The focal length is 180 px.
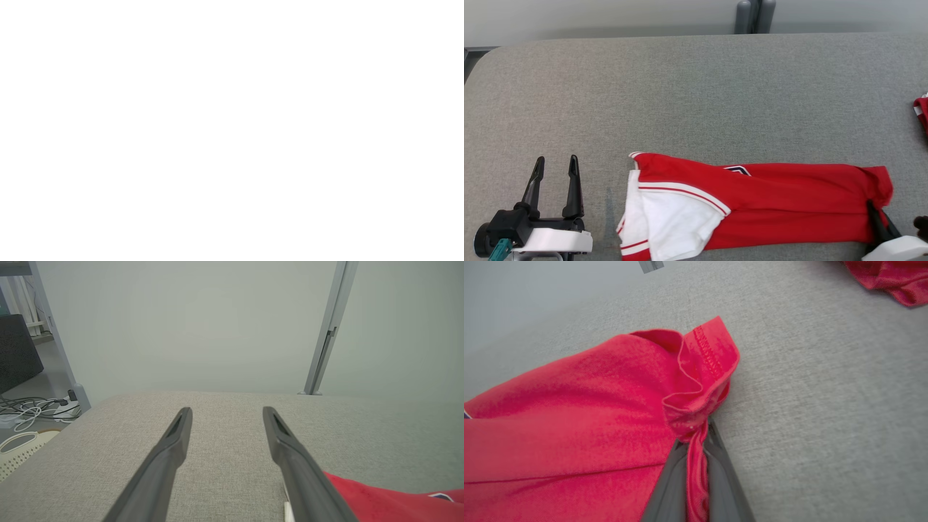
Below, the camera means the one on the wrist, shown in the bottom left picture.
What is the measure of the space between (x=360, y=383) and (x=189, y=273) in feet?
2.57

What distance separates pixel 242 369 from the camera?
708mm

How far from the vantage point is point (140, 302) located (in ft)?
1.91

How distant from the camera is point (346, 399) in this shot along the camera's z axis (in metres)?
0.43

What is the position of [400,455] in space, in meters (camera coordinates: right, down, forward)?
(0.255, 0.085, 0.259)

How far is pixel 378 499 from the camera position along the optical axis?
0.640ft

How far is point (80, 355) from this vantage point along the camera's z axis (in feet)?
2.19

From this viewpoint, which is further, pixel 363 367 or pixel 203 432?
pixel 363 367

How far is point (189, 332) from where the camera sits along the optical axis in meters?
0.64

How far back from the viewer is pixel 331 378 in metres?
0.74

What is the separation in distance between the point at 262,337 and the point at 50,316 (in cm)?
77.0

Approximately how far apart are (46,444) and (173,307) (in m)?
0.51

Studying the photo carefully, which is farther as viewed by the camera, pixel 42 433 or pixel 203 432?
pixel 42 433

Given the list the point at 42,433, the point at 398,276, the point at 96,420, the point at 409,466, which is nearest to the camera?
the point at 409,466

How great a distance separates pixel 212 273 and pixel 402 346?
760 mm

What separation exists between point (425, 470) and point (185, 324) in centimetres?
68.9

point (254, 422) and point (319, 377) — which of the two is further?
point (319, 377)

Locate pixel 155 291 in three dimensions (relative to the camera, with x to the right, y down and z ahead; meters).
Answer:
(-0.254, -0.358, 0.568)

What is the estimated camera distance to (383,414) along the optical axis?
0.37 m

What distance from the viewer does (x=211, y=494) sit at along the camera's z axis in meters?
0.20

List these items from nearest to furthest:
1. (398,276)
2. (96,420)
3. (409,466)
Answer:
(409,466) → (96,420) → (398,276)

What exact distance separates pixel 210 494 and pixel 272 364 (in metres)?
0.59

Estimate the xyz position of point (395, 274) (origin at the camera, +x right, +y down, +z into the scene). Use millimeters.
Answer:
(541, -418, 549)
